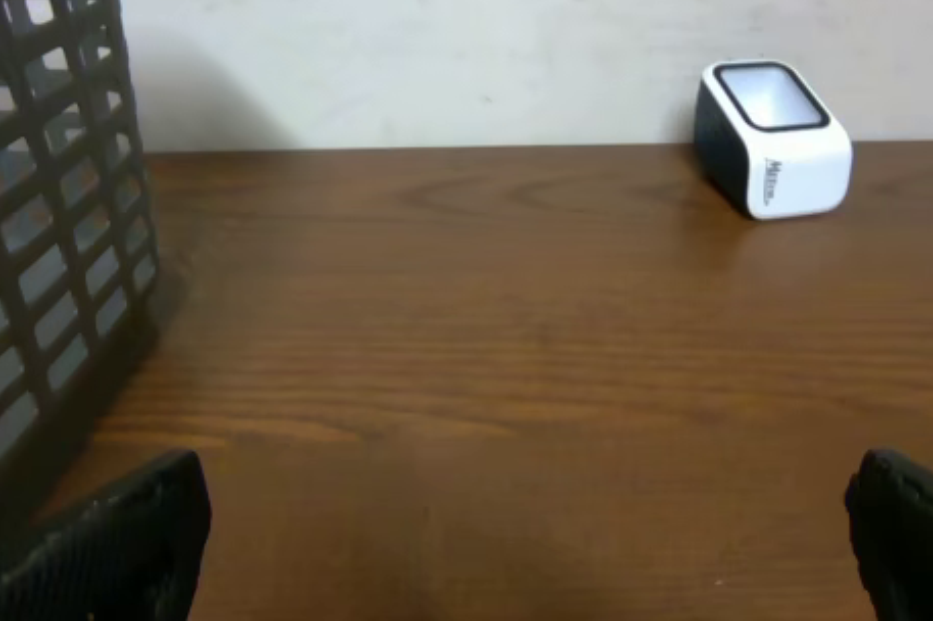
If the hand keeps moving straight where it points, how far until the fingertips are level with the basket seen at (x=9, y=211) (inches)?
About 5.8 in along the axis.
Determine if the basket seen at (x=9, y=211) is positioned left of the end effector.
Yep
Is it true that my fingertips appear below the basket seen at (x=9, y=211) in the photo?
Yep.
